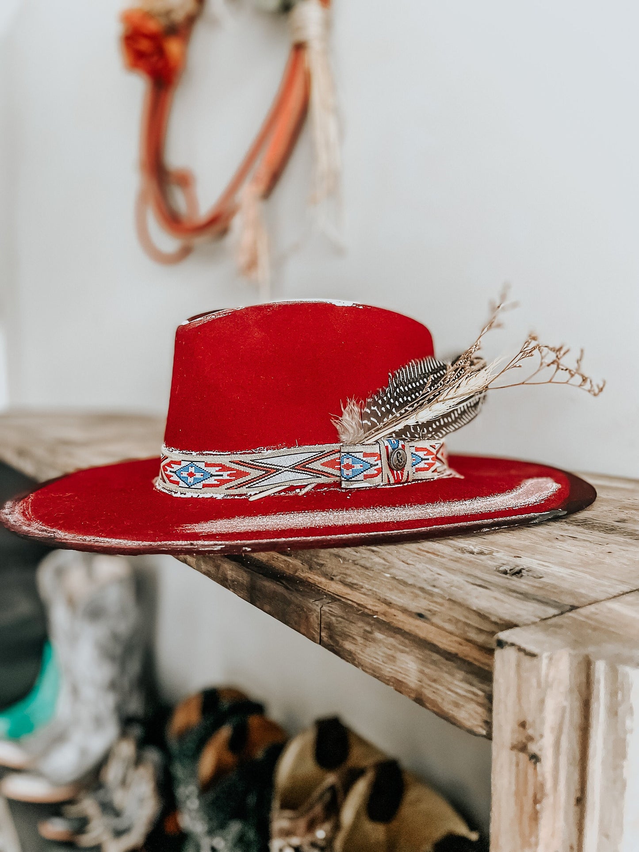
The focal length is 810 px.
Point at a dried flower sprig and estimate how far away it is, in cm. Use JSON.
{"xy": [453, 387], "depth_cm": 53.9}
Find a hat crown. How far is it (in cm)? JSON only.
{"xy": [282, 373], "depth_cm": 53.0}
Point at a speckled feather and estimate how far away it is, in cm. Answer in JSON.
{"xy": [411, 399], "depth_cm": 53.4}
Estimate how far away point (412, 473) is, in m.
0.552
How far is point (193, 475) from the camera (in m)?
0.536
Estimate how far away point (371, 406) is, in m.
0.530
